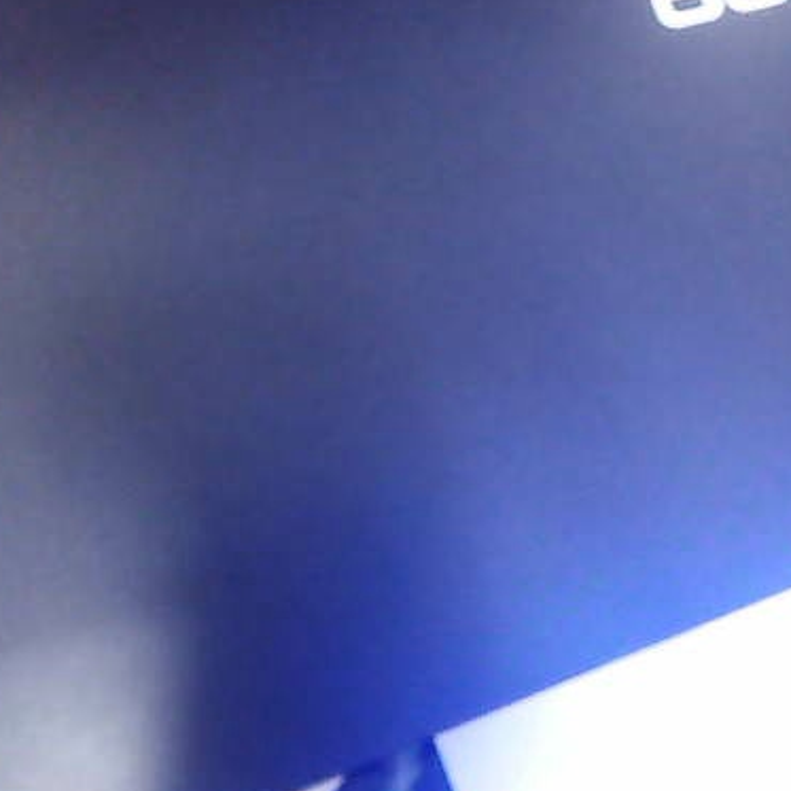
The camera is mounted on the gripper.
Quick check: fingertips to the lid at (437, 372), along the approach axis, how far?
Answer:
About 3.6cm
How far must the arm move sideways so the gripper is aligned with the lid at (437, 372)?
Answer:
0.2cm to the right
How far above or below the gripper's pointing line is the lid at (437, 372) in the wrist camera image?
Answer:
2.1cm up
